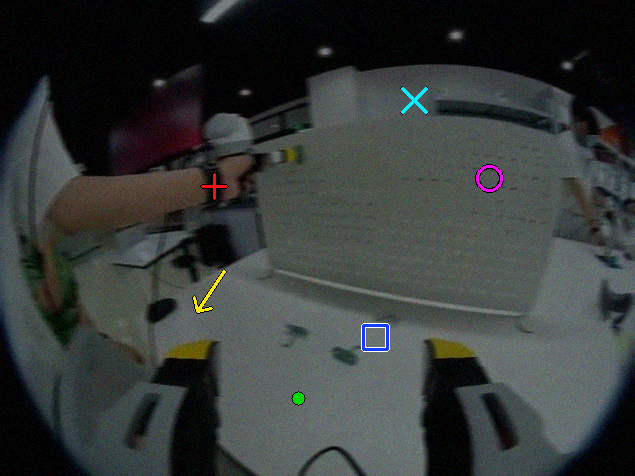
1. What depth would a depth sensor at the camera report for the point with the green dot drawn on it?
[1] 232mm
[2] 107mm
1
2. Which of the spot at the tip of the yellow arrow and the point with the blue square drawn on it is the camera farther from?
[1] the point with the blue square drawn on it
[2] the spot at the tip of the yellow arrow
2
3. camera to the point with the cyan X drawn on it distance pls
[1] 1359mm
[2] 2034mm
2
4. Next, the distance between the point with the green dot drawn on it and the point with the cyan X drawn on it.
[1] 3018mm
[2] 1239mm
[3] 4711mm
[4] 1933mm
1
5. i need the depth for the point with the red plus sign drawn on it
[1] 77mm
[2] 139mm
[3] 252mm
3
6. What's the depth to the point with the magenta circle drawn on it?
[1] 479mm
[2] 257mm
2
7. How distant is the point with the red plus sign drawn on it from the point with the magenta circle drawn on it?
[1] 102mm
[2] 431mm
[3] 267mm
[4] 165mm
2
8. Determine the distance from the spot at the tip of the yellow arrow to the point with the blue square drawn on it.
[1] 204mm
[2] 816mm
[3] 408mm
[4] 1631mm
3
